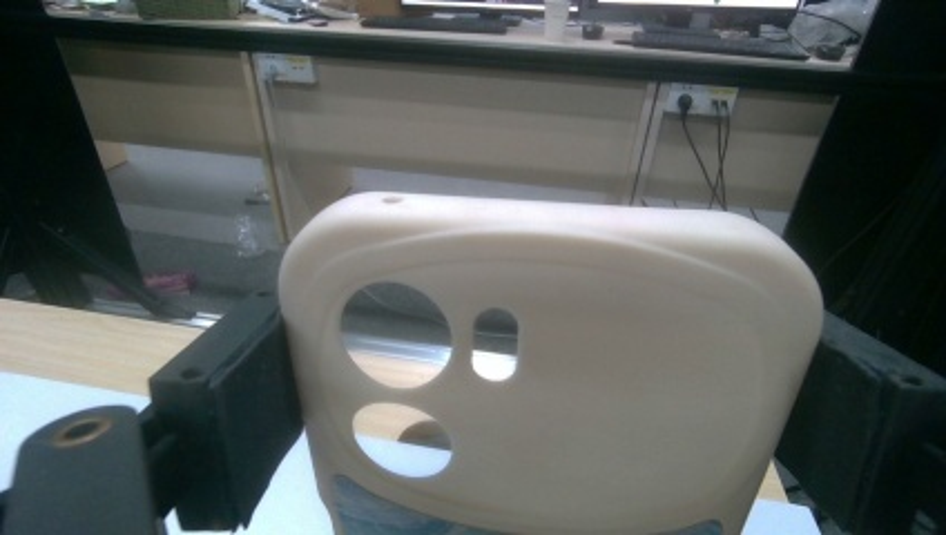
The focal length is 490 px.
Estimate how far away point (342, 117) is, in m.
1.528
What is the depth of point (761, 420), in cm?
7.4
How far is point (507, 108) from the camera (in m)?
1.442
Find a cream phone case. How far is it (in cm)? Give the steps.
Position in the image: (578, 368)
Opposite edges: (293, 363), (808, 363)
Span in the image = 808 - 293 = 515 px
Real span ≈ 8.1 cm
Distance from the camera = focal length × real span / span in the image = 490 × 8.1 / 515 = 7.7 cm
